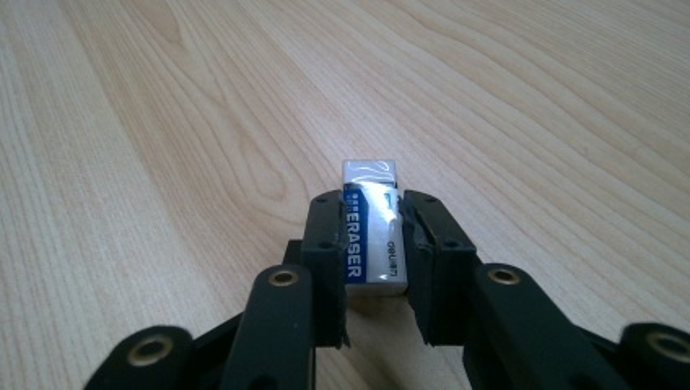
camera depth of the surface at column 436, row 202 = 85 mm
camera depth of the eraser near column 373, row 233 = 86 mm
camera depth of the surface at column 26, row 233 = 116 mm
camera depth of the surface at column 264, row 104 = 148 mm
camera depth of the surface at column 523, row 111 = 147 mm
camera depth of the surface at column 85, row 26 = 176 mm
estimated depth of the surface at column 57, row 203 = 122 mm
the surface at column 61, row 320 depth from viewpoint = 101 mm
